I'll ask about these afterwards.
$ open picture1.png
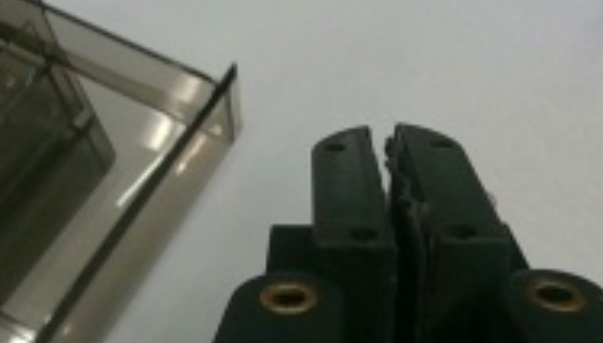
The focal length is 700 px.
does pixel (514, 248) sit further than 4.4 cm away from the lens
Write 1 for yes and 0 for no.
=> 1
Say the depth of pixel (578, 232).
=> The scene depth at pixel (578, 232) is 26 cm.
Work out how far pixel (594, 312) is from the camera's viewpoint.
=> Relative to the camera, pixel (594, 312) sits at a depth of 7 cm.
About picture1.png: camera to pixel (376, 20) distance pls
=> Seen from the camera, pixel (376, 20) lies at a depth of 32 cm.
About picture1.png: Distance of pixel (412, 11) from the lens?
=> From the lens, pixel (412, 11) is about 32 cm away.
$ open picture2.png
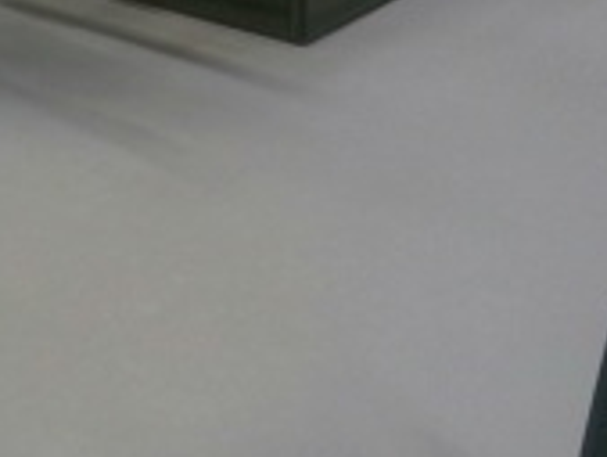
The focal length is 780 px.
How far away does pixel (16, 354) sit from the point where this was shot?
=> Pixel (16, 354) has a depth from the camera of 21 cm.
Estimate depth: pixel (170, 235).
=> The camera is separated from pixel (170, 235) by 25 cm.
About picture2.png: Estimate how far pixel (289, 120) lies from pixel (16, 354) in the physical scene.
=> As the crow flies, pixel (16, 354) to pixel (289, 120) is 15 cm.
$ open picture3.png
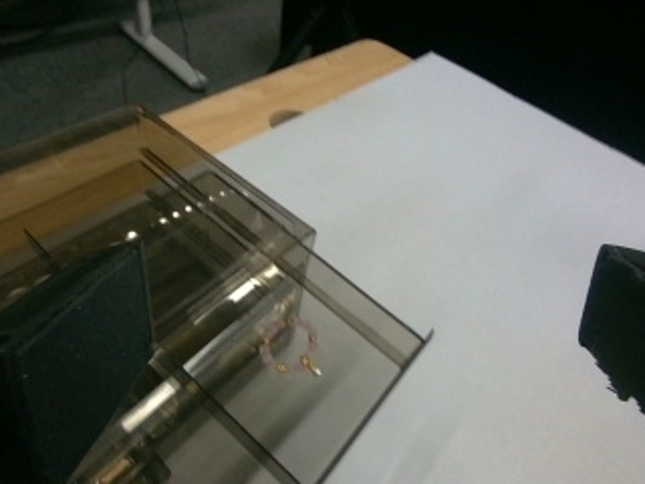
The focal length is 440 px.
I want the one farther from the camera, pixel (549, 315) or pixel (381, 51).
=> Comparing pixel (549, 315) with pixel (381, 51), the object at greater depth is pixel (381, 51).
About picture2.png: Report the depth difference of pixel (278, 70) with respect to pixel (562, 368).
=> Relative to pixel (562, 368), pixel (278, 70) is further back by 14 cm.
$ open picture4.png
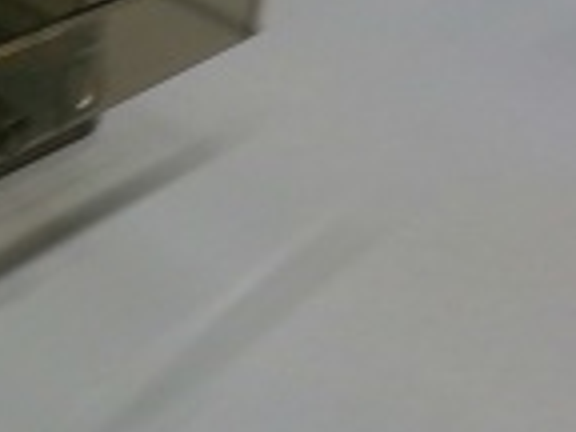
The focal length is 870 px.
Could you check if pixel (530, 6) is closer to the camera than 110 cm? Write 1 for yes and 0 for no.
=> 1
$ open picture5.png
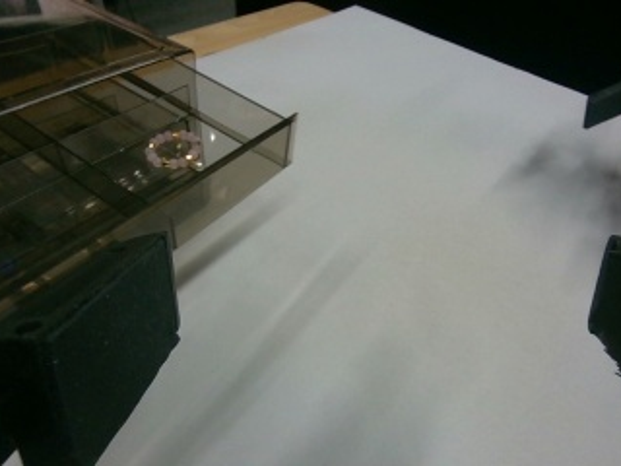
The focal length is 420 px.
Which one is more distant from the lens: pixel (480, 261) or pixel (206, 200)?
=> Measured from the camera, the farther of pixel (480, 261) and pixel (206, 200) is pixel (480, 261).
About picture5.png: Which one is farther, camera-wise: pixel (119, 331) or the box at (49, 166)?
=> Comparing pixel (119, 331) with the box at (49, 166), the object at greater depth is the box at (49, 166).
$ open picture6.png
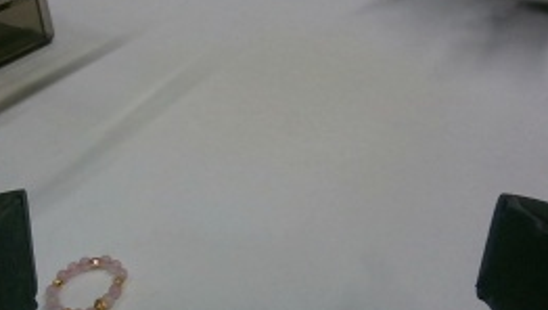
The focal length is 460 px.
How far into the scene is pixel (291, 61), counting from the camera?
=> The distance from the camera to pixel (291, 61) is 30 cm.
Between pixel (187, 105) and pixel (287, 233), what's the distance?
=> The actual distance between pixel (187, 105) and pixel (287, 233) is close to 10 cm.
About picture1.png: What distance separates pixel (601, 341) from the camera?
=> The camera is separated from pixel (601, 341) by 7 cm.
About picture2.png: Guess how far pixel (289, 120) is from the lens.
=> The camera is separated from pixel (289, 120) by 31 cm.
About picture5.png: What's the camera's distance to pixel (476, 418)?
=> Along the camera's viewing axis, pixel (476, 418) is 20 cm out.
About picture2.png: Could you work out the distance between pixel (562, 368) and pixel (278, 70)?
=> A string stretched from pixel (562, 368) to pixel (278, 70) would measure 19 cm.
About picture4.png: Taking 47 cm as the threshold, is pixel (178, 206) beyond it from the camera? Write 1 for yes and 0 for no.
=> 0
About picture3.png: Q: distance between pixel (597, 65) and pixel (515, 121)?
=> The 3D distance between pixel (597, 65) and pixel (515, 121) comes to 46 cm.
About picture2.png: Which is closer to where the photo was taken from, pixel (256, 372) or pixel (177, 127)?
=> Between pixel (256, 372) and pixel (177, 127), the one more in the foreground is pixel (256, 372).
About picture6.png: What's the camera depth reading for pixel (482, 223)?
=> From where the picture was taken, pixel (482, 223) is about 20 cm away.
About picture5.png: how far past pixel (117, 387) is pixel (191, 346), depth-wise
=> Subtracting the depth of pixel (117, 387) from that of pixel (191, 346) gives 15 cm.
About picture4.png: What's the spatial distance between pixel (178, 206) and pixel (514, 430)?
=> The distance separating pixel (178, 206) and pixel (514, 430) is roughly 13 cm.
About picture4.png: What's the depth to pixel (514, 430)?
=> From the lens, pixel (514, 430) is about 25 cm away.
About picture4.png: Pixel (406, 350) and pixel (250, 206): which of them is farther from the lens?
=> Between pixel (406, 350) and pixel (250, 206), the greater distance from the camera belongs to pixel (250, 206).
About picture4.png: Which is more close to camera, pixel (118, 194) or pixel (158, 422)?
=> Depth-wise, of pixel (118, 194) and pixel (158, 422), the nearer is pixel (158, 422).
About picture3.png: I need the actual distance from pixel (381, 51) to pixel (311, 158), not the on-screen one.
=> Taking depth into account, pixel (381, 51) and pixel (311, 158) are 30 cm apart.
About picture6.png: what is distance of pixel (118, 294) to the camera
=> The range from the camera to pixel (118, 294) is 15 cm.
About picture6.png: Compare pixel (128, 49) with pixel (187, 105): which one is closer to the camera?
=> Comparing pixel (128, 49) with pixel (187, 105), the nearer to the camera is pixel (187, 105).
